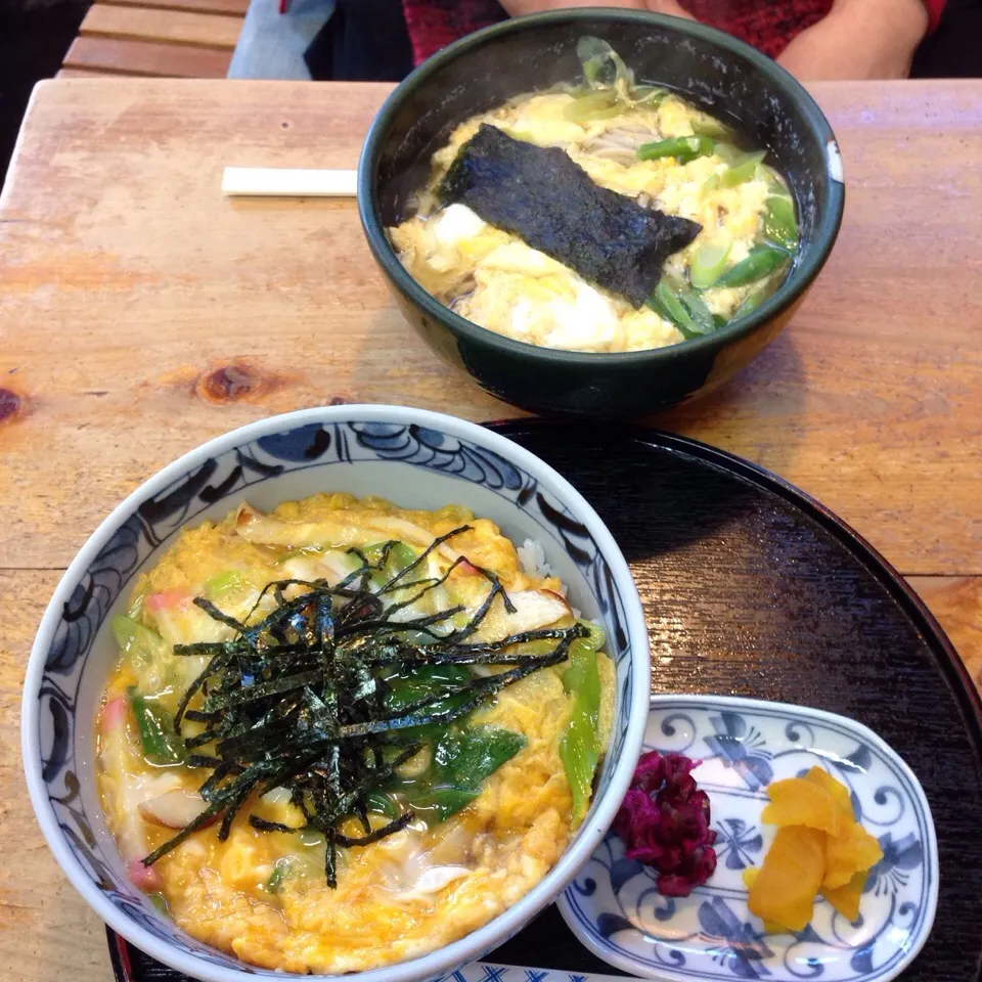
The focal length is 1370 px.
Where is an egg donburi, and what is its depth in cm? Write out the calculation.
Pixel: (347, 731)
Edges: (105, 801), (605, 658)
Apparent span = √((605 - 105)² + (801 - 658)²) = 520 px
Real span ≈ 13.7 cm
Depth = focal length × real span / apparent span = 1370 × 13.7 / 520 = 36.1 cm
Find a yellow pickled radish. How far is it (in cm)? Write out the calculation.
Pixel: (790, 877)
Edges: (774, 920), (830, 799)
Apparent span = √((830 - 774)² + (920 - 799)²) = 133 px
Real span ≈ 3.6 cm
Depth = focal length × real span / apparent span = 1370 × 3.6 / 133 = 37.1 cm
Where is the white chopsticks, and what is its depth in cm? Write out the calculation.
Pixel: (287, 182)
Edges: (222, 181), (357, 184)
Apparent span = √((357 - 222)² + (184 - 181)²) = 135 px
Real span ≈ 5.1 cm
Depth = focal length × real span / apparent span = 1370 × 5.1 / 135 = 51.8 cm
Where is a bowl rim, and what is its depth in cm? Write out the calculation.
Pixel: (611, 359)
Edges: (357, 191), (844, 191)
Apparent span = 844 - 357 = 487 px
Real span ≈ 14.7 cm
Depth = focal length × real span / apparent span = 1370 × 14.7 / 487 = 41.4 cm
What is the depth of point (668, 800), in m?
0.382
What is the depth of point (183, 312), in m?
0.497
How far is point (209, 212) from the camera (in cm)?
52.2
